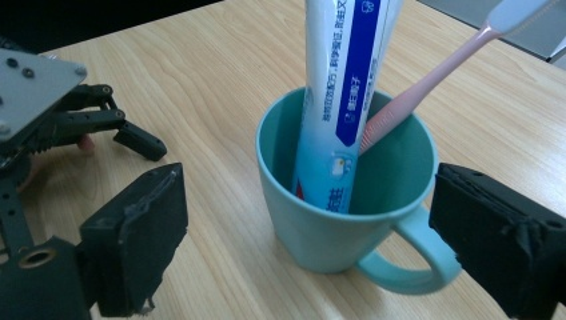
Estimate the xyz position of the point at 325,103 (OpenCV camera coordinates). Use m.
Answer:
(0.020, -0.026, 0.135)

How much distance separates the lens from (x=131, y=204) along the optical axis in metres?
0.065

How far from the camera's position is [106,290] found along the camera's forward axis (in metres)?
0.060

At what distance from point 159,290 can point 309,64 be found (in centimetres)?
17.3

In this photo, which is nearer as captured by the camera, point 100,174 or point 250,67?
point 100,174

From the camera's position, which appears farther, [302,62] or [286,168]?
[302,62]

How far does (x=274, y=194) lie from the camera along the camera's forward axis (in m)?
0.138

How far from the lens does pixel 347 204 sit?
0.160 metres

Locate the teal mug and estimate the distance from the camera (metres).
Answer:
[329, 240], 0.142 metres

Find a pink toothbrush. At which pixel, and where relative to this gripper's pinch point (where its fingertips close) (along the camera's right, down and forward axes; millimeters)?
[433, 80], offset (63, -44, 25)

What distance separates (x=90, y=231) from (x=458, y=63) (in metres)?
0.149

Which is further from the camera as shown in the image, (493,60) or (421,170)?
(493,60)

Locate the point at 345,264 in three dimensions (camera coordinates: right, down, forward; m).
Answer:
(0.038, 0.064, 0.177)

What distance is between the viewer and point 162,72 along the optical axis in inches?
13.37

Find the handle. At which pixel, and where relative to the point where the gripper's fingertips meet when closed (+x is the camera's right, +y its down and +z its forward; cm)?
(407, 260), offset (8.0, 6.5, 9.2)

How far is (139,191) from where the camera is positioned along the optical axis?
0.072 metres

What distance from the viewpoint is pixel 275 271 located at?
201 mm

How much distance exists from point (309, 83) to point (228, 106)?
0.175 m

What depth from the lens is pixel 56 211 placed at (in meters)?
0.230

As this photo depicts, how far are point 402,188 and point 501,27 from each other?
3.41 inches
